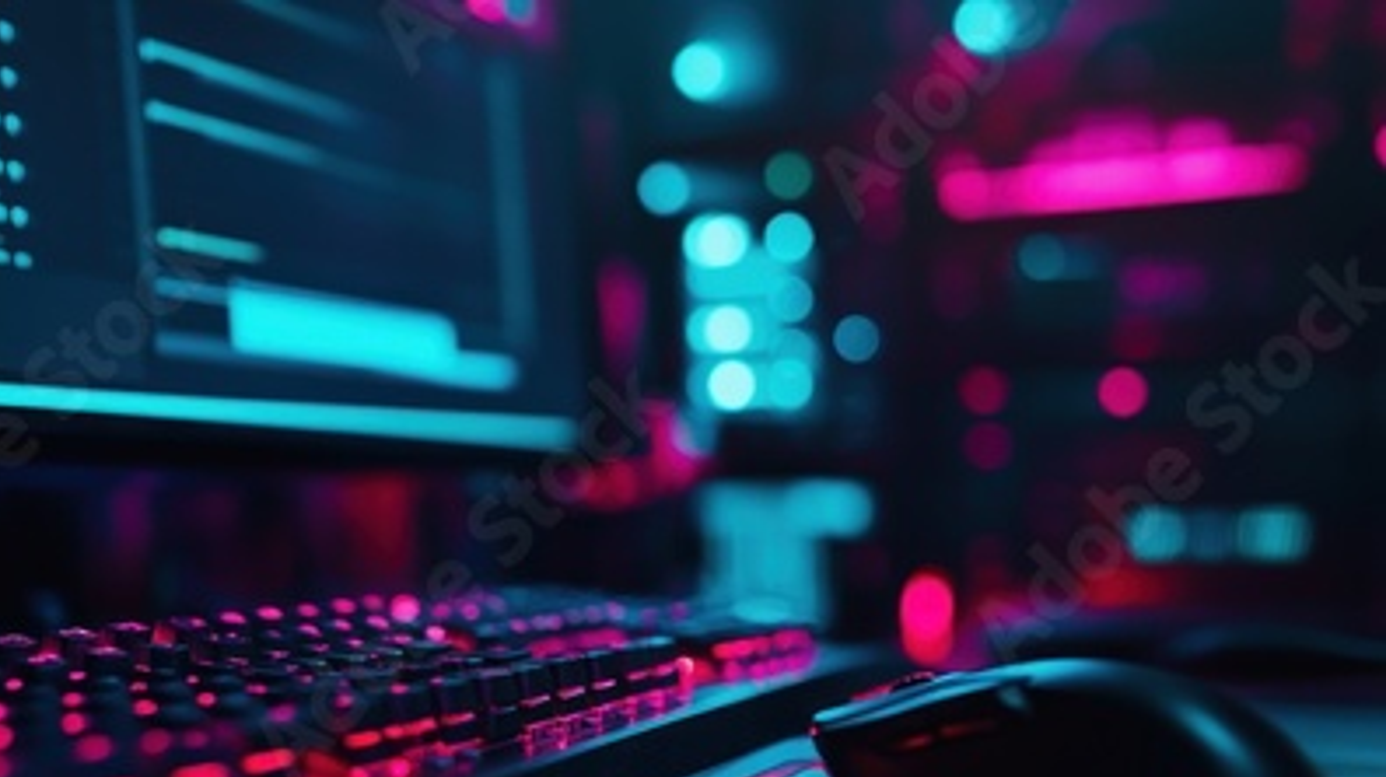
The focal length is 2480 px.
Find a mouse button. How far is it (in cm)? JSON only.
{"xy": [929, 708], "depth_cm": 56.6}
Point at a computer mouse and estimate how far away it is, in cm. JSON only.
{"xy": [1072, 757], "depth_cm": 55.0}
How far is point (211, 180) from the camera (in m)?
0.782
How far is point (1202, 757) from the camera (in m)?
0.545
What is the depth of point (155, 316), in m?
0.753
